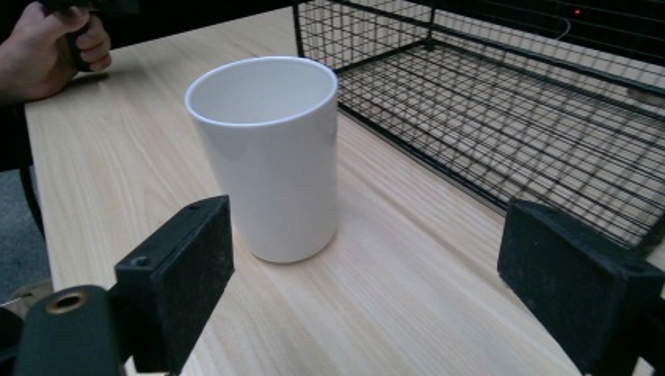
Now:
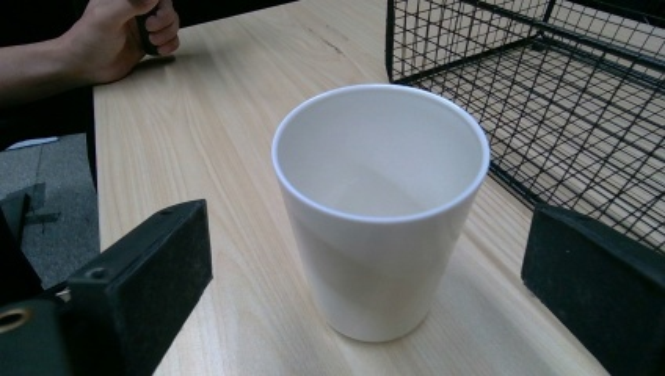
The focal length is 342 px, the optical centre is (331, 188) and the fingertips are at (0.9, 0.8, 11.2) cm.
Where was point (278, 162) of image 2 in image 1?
[196, 113]
